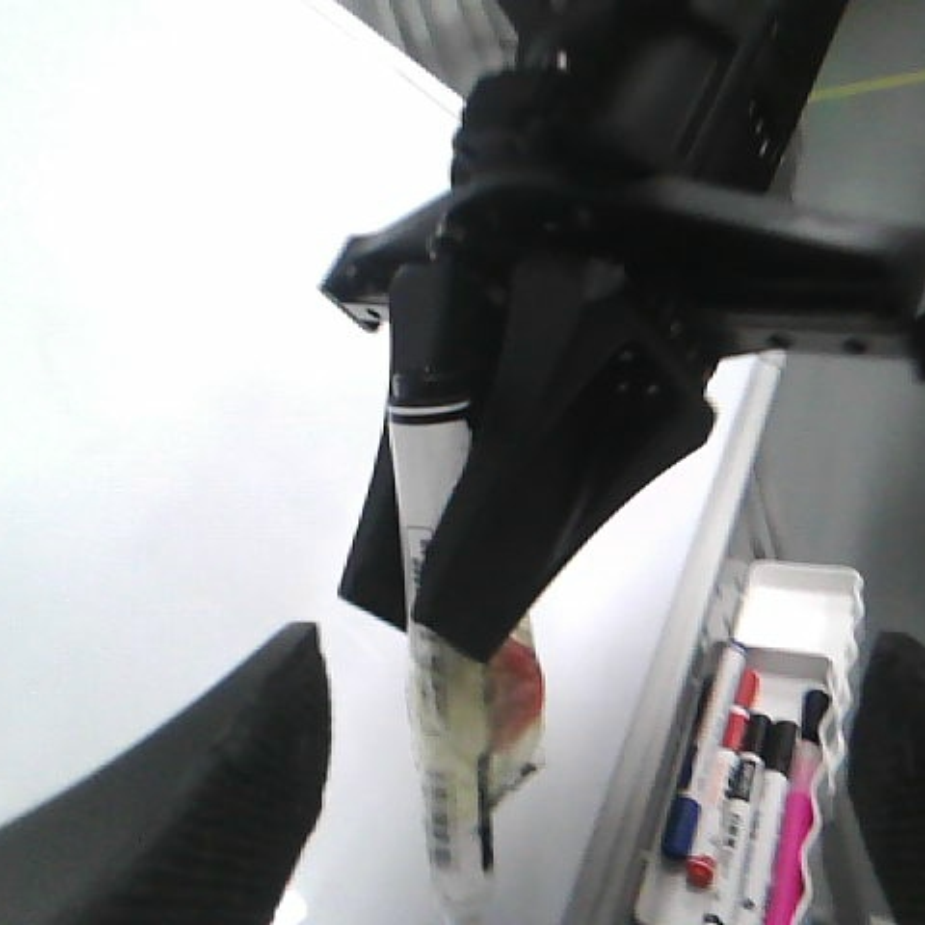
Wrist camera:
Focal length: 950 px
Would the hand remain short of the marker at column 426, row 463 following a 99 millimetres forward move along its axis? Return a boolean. false
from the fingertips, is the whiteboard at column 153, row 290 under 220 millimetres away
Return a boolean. false
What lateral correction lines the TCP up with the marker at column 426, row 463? left: 32 millimetres
